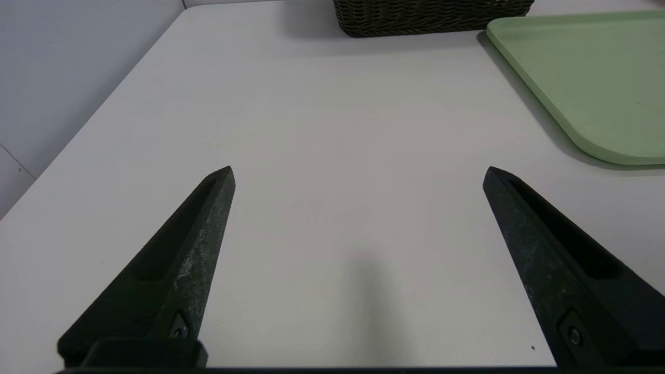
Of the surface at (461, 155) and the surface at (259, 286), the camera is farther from the surface at (461, 155).
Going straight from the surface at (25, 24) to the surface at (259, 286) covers 11.8 in.
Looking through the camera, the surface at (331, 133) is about 11.5 in away.
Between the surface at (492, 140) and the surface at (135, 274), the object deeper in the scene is the surface at (492, 140).
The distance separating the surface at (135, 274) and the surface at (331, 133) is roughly 9.1 in.
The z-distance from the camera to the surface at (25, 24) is 11.0 in.
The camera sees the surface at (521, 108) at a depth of 11.8 in.
